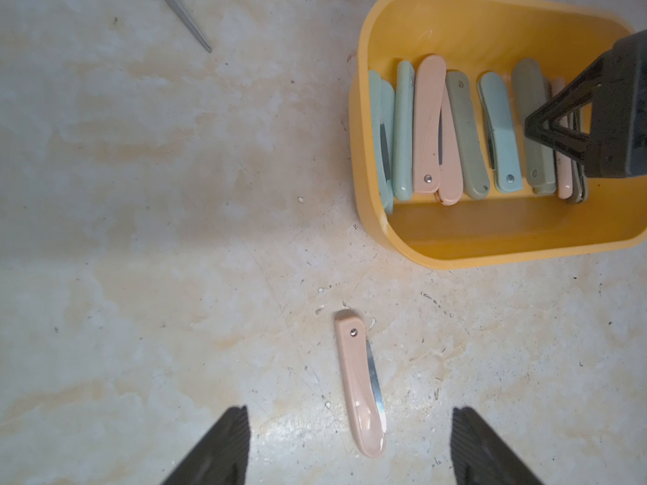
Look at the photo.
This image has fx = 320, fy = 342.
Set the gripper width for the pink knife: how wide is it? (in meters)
0.027 m.

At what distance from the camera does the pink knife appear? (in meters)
0.228 m.

